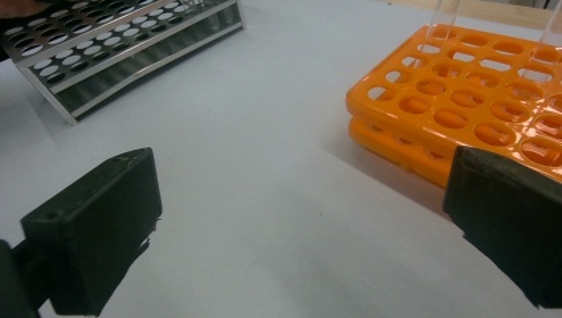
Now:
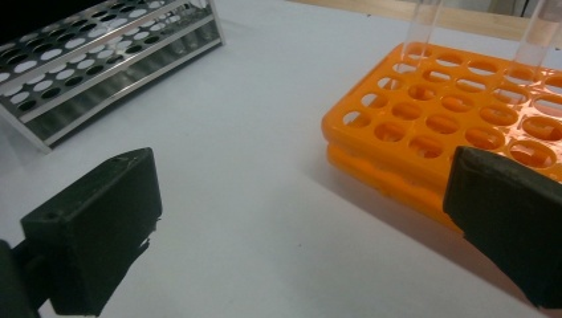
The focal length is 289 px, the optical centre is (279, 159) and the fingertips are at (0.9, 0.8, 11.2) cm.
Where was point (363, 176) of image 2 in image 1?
[385, 151]
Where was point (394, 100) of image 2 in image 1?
[418, 76]
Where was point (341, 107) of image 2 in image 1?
[366, 83]
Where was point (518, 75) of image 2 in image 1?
[543, 56]
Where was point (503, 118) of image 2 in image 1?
[527, 99]
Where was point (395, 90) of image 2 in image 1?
[419, 68]
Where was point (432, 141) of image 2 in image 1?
[457, 113]
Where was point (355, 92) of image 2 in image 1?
[380, 68]
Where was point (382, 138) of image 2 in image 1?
[407, 110]
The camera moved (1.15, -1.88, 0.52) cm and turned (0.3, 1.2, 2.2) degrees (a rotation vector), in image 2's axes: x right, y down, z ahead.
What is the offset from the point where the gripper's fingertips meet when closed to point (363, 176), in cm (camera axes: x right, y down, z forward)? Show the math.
In image 1: (385, 151)
Lens distortion: small
Corrected for the turn = (385, 151) rotated by (-0.3, -1.2, -2.2) degrees = (378, 149)
Disparity in y = 149 - 176 = -27 px
Pixels from centre = 149 - 159 = -10 px
Depth = (focal length × move down - pixels from centre × move ahead) / disparity = (289 × (-1.88) - (-10) × 0.52) / (-27) = (-543.32 - (-5.2)) / (-27) = -538.12 / (-27) = 19.9 cm
Right of the camera = (x - centre x) × depth / focal length = (363 - 279) × 19.9 / 289 = 5.8 cm
Down from the camera = (y - centre y) × depth / focal length = (176 - 159) × 19.9 / 289 = 1.2 cm
Offset = (right, down, depth) - fingertips = (5.8, 1.2, 19.9) - (0.9, 0.8, 11.2) = (4.9, 0.4, 8.7) cm
Between the fingers? no
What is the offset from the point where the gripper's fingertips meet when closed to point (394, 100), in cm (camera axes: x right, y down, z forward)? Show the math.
In image 1: (418, 76)
Lens distortion: small
Corrected for the turn = (418, 76) rotated by (-0.3, -1.2, -2.2) degrees = (407, 73)
Disparity in y = 73 - 100 = -27 px
Pixels from centre = 73 - 159 = -86 px
Depth = (focal length × move down - pixels from centre × move ahead) / disparity = (289 × (-1.88) - (-86) × 0.52) / (-27) = (-543.32 - (-44.72)) / (-27) = -498.6 / (-27) = 18.5 cm
Right of the camera = (x - centre x) × depth / focal length = (394 - 279) × 18.5 / 289 = 7.4 cm
Down from the camera = (y - centre y) × depth / focal length = (100 - 159) × 18.5 / 289 = -3.8 cm
Offset = (right, down, depth) - fingertips = (7.4, -3.8, 18.5) - (0.9, 0.8, 11.2) = (6.5, -4.6, 7.3) cm
Between the fingers? no
